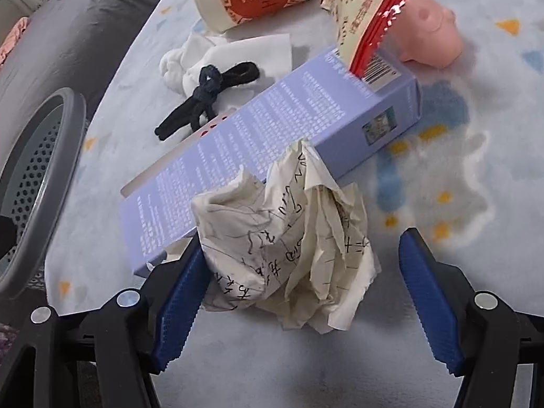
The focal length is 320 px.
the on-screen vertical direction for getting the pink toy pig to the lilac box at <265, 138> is down
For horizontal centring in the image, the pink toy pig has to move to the left.
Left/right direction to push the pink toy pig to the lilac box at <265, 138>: left.
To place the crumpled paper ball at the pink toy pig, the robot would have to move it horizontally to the right in the image.
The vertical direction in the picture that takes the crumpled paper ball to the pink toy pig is up.
